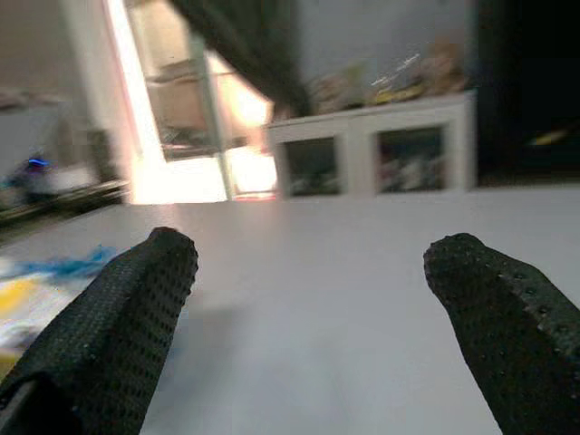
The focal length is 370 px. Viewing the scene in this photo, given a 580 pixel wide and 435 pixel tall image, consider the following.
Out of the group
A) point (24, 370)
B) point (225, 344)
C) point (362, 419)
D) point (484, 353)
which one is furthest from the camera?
point (225, 344)

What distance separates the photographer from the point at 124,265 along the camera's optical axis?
7.7cm

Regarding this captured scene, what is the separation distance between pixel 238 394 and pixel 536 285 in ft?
0.847

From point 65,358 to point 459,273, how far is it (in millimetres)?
83

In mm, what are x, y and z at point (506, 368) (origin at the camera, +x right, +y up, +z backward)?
(43, -30, -72)

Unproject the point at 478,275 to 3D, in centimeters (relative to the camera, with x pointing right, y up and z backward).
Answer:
(4.2, -1.3, -8.0)

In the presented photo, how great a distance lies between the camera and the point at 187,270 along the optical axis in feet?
0.323

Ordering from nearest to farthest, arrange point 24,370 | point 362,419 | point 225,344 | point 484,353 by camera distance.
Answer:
point 24,370 < point 484,353 < point 362,419 < point 225,344

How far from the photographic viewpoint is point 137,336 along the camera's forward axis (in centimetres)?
7.0

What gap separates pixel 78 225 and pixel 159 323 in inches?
37.85

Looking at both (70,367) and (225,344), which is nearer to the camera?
(70,367)

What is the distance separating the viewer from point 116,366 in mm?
64

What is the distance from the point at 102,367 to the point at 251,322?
1.071ft

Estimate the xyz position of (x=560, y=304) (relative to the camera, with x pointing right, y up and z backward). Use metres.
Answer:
(0.048, -0.016, -0.064)

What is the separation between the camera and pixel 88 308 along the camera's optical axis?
0.064m

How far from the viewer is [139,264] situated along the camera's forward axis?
0.254ft

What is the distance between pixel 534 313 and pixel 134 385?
7.4 centimetres

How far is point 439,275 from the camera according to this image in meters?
0.098

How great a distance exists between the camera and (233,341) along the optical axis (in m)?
0.349

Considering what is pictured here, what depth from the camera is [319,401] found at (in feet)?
0.858

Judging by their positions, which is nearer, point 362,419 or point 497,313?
point 497,313

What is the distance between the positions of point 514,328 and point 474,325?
0.014 m

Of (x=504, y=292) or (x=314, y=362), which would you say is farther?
(x=314, y=362)
